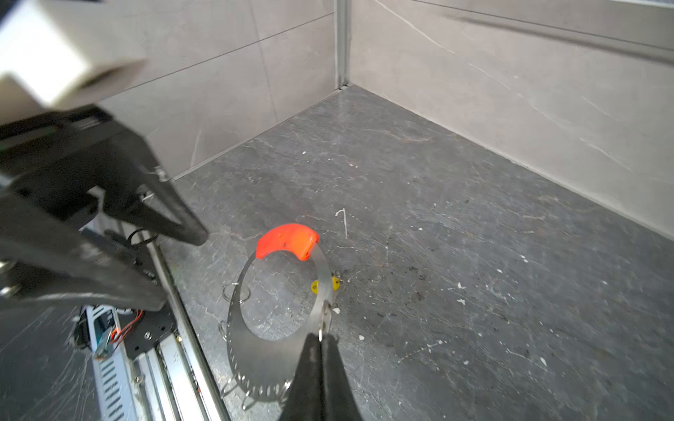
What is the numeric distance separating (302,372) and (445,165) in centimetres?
57.9

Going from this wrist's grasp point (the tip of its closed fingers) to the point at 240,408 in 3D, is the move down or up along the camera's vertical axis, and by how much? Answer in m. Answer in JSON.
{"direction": "down", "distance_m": 0.198}

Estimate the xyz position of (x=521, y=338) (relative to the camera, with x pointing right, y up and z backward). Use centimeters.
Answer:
(28.9, -17.2, -34.0)

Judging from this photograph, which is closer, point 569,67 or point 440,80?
point 569,67

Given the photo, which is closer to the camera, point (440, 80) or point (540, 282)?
point (540, 282)

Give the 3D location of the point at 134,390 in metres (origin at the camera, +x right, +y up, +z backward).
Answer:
(-0.266, -0.240, -0.335)

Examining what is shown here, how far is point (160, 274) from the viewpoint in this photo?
17.28 inches

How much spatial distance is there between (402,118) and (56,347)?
0.85m

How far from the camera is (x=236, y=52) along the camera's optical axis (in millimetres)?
606

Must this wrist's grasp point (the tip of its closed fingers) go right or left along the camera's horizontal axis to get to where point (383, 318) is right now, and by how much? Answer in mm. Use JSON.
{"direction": "right", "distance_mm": 97}

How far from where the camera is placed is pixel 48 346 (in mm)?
378

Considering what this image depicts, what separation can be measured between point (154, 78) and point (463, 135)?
760 mm

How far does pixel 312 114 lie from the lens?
72.1 cm

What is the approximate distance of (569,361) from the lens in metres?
0.32

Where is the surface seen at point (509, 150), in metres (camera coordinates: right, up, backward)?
(0.442, 0.133, -0.557)

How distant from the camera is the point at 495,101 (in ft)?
1.75

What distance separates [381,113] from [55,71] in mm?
707

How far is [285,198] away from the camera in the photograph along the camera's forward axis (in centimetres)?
52.7

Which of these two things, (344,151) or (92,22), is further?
(344,151)

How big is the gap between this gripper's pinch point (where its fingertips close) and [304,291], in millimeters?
319

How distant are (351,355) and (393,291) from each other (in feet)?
0.37

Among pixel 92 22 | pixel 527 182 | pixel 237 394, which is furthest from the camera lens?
pixel 527 182

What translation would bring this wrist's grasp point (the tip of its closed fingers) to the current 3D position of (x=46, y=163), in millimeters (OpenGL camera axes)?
(-139, 73, -25)

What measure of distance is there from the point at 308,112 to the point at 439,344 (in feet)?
2.11

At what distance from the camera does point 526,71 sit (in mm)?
469

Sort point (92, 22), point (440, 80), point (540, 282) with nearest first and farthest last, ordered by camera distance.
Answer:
point (92, 22) < point (540, 282) < point (440, 80)

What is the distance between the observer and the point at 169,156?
2.070ft
